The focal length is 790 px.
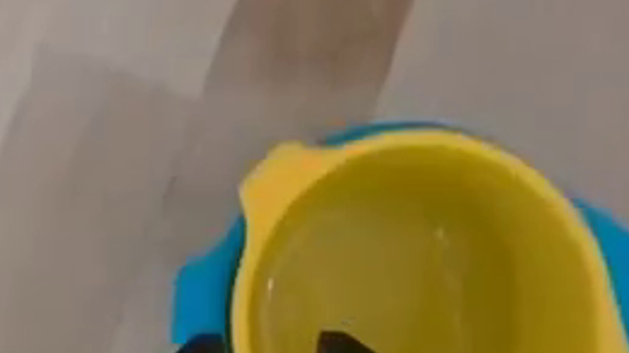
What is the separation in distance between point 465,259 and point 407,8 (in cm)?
7.5

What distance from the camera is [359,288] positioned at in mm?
214

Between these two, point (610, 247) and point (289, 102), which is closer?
point (610, 247)

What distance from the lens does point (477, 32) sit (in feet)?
0.781

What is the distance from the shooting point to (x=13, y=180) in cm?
20.7

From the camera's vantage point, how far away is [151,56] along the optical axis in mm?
219

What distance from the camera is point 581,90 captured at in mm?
241

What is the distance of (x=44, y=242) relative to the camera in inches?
8.10

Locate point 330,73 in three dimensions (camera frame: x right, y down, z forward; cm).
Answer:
(0.3, -2.9, 22.8)

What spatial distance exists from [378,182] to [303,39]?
53 millimetres

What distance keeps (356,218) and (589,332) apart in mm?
65

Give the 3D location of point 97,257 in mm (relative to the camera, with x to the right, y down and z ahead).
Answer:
(-60, 22, 208)

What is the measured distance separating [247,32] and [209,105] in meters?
0.024

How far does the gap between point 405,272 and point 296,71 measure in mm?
64

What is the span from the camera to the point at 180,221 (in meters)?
0.214

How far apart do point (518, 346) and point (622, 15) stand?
0.109 meters

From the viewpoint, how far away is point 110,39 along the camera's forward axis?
21.8cm

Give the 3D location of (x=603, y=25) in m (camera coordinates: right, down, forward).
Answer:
(0.082, -0.043, 0.245)

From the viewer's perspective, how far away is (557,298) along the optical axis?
7.26 inches
